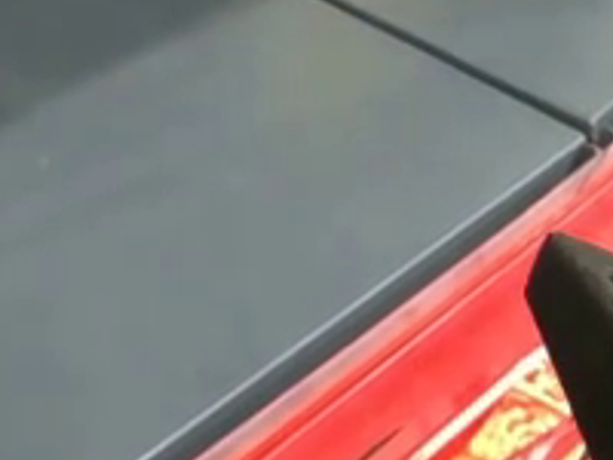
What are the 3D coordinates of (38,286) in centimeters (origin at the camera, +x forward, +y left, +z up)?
(27.2, 7.5, -1.5)

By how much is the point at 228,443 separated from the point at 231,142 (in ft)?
0.397

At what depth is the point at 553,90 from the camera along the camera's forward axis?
1.248 feet

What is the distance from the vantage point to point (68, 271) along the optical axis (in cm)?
28.0

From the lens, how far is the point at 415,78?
1.222 feet

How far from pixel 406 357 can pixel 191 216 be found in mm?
75

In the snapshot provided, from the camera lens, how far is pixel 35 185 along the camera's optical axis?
303 millimetres

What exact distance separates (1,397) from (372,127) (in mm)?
162

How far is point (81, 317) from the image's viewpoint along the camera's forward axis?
0.266m

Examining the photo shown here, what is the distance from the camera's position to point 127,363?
0.256m

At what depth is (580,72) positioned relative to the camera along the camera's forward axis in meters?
0.390

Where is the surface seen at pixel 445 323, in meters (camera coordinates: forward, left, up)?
(0.299, -0.037, -0.027)

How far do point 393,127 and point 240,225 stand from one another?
2.89 inches

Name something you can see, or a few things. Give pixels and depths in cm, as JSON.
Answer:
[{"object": "grey shelf", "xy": [93, 157], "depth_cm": 31.6}]

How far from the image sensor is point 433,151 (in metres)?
0.346
